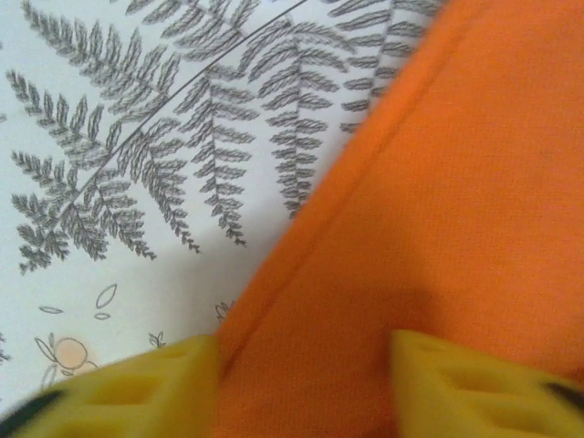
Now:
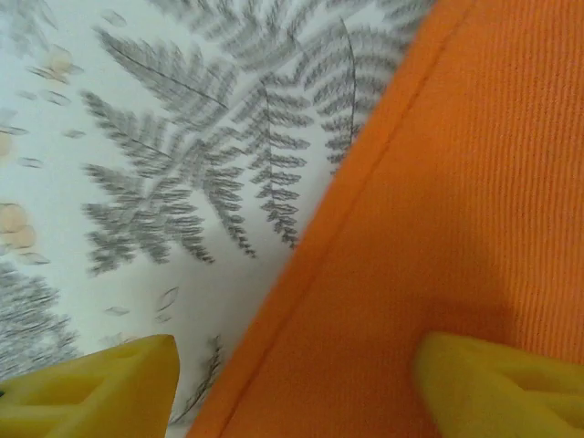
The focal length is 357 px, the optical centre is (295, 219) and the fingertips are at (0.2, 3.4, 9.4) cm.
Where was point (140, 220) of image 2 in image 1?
[72, 214]
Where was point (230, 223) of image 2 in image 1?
[172, 217]
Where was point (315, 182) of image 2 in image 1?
[260, 177]
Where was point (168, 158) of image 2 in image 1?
[103, 148]
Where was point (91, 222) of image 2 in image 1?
[18, 215]
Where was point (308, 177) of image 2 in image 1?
[253, 171]
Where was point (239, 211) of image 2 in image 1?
[182, 205]
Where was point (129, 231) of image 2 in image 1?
[60, 226]
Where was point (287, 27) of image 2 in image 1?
[231, 14]
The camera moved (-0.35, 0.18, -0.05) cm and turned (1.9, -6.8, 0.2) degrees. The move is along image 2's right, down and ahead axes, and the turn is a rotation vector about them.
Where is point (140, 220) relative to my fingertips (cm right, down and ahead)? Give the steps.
In image 1: (72, 214)
Lens distortion: small
With the camera's turn undone = (72, 214) rotated by (-1.9, 6.8, -0.2) degrees = (127, 226)
Shift in x = 127 - 140 = -13 px
Pixels from centre = 127 - 295 = -168 px
Depth = (focal length * move right - pixels from centre * move ahead) / shift = (357 * (-0.35) - (-168) * (-0.05)) / (-13) = (-124.95 - 8.4) / (-13) = -133.35 / (-13) = 10.3 cm
Right of the camera = (x - centre x) * depth / focal length = (140 - 295) * 10.3 / 357 = -4.5 cm
Down from the camera = (y - centre y) * depth / focal length = (220 - 219) * 10.3 / 357 = 0.0 cm
From the fingertips = (right, down, depth) - fingertips = (-4.5, 0.0, 10.3) - (0.2, 3.4, 9.4) = (-4.7, -3.4, 0.9) cm
Between the fingers? no
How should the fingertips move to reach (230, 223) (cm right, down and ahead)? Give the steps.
In image 1: (172, 217)
Lens distortion: small, but the point shifts too little to triangulate reliably
Depth by eye: about 9.8 cm
Right of the camera = (x - centre x) * depth / focal length = (230 - 295) * 9.8 / 357 = -1.8 cm
Down from the camera = (y - centre y) * depth / focal length = (223 - 219) * 9.8 / 357 = 0.1 cm
From the fingertips = (right, down, depth) - fingertips = (-1.8, 0.1, 9.8) - (0.2, 3.4, 9.4) = (-2.0, -3.3, 0.4) cm
Between the fingers? no
